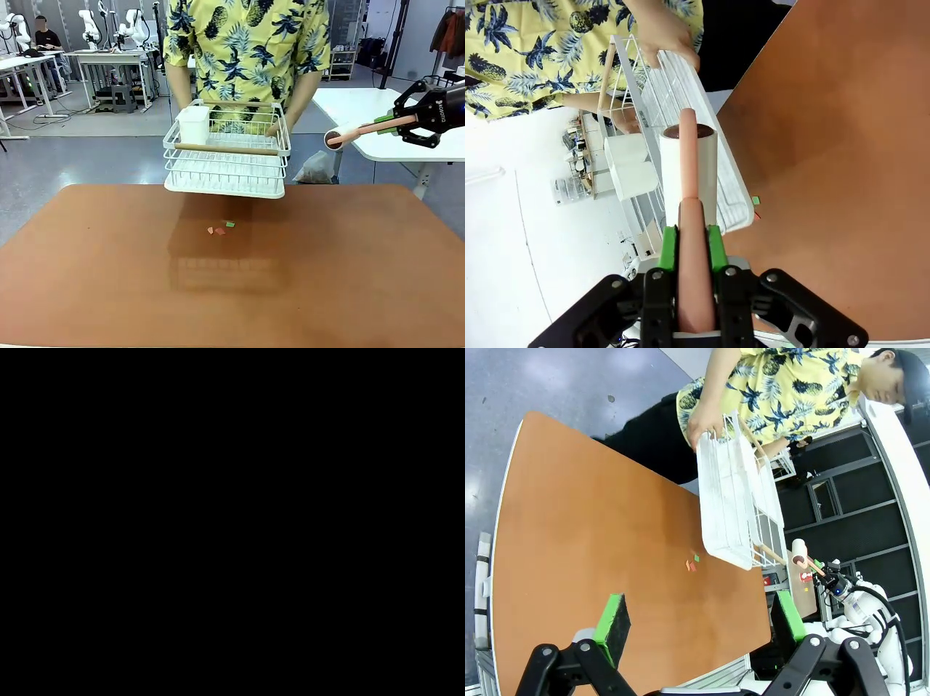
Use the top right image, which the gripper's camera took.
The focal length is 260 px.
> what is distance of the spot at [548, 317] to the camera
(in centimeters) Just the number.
354.3
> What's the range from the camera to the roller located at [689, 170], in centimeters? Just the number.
16.8
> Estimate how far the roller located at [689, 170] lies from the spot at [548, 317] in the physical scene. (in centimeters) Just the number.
483.4
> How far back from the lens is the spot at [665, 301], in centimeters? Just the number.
9.3
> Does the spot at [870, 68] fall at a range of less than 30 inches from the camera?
Yes.
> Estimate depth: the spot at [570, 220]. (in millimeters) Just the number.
4286
